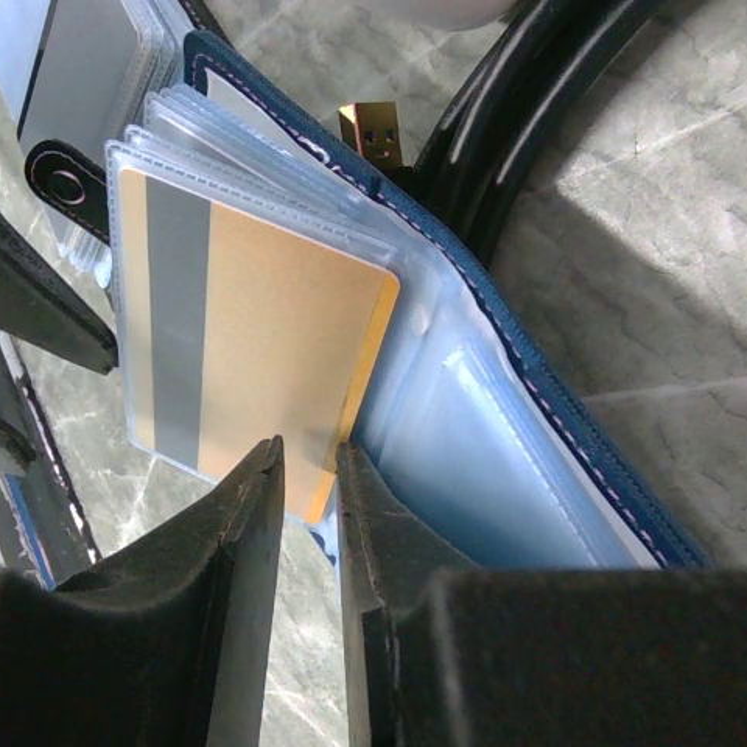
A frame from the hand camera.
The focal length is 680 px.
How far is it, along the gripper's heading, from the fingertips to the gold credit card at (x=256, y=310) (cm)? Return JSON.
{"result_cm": 1.1}
